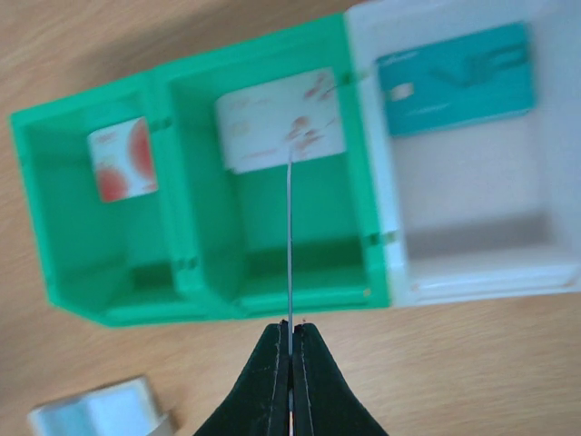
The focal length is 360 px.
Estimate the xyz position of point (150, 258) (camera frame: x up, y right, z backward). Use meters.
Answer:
(-0.039, -0.125, -0.323)

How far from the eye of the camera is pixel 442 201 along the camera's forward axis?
257 millimetres

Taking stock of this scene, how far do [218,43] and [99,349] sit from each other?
310mm

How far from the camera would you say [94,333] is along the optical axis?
0.352 meters

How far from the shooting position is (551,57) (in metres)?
0.201

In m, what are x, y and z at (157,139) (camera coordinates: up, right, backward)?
(0.047, -0.081, -0.222)

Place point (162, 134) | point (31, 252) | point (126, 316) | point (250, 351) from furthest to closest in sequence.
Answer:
1. point (31, 252)
2. point (250, 351)
3. point (126, 316)
4. point (162, 134)

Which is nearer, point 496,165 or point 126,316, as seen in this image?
point 496,165

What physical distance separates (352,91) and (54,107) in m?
0.201

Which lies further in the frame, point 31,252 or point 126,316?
point 31,252

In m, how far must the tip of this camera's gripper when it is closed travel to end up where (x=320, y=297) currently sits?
0.150

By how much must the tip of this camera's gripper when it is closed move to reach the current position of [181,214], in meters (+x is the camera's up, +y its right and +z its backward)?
(0.034, -0.067, -0.127)

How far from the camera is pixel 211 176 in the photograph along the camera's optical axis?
251 millimetres

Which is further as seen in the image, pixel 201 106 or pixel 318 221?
pixel 318 221

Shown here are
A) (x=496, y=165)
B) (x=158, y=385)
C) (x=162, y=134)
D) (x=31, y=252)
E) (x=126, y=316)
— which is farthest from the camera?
(x=31, y=252)

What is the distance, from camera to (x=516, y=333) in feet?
0.840

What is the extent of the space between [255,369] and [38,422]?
45.3cm

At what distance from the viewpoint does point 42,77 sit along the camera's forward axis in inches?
13.20

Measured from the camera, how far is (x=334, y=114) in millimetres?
243

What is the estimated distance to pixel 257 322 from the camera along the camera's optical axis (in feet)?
1.005

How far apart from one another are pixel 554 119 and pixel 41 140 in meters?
0.344

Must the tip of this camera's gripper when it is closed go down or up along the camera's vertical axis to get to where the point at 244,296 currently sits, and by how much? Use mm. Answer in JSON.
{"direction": "down", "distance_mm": 24}

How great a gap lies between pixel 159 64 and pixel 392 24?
0.670 feet

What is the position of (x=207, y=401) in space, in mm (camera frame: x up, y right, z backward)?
(-172, -74, -328)

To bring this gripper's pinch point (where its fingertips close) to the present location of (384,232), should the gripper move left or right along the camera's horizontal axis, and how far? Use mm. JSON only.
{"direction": "right", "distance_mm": 52}

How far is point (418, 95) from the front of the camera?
0.234 meters

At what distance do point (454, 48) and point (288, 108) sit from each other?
113 mm
